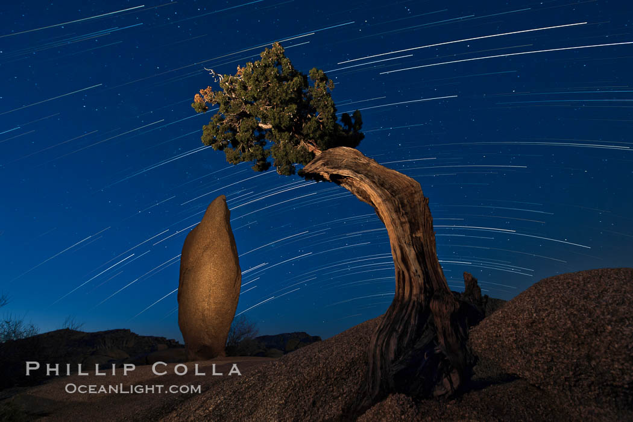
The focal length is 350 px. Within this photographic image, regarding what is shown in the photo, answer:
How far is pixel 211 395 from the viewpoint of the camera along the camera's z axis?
24.6 ft

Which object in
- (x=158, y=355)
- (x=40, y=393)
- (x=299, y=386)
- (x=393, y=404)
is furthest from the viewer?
(x=158, y=355)

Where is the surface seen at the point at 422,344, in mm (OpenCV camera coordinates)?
(2076, 2605, 6816)

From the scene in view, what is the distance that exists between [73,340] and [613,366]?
30381mm

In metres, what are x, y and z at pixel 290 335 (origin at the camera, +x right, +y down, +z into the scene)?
(-2.28, 10.81, 30.34)

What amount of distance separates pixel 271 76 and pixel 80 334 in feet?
88.5

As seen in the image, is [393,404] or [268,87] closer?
[393,404]

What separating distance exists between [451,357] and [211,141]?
30.9 feet

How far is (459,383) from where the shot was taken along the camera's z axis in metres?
6.32

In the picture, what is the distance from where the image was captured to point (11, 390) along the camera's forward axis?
11.8 meters

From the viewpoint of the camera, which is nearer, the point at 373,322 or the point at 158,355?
the point at 373,322

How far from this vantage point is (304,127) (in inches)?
405

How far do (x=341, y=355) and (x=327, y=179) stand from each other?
4.46 meters

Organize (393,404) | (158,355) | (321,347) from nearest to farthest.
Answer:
1. (393,404)
2. (321,347)
3. (158,355)

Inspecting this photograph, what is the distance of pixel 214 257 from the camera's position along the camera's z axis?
564 inches

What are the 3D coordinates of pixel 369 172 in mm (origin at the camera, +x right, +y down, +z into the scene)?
(1296, -941, 8586)

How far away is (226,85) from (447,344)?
9527 mm

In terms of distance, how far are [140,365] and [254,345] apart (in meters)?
5.65

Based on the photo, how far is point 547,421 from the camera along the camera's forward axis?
530 cm

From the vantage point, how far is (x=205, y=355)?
1377 cm

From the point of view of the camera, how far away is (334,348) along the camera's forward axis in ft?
27.4

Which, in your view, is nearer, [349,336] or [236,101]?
[349,336]

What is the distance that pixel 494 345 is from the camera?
23.5ft
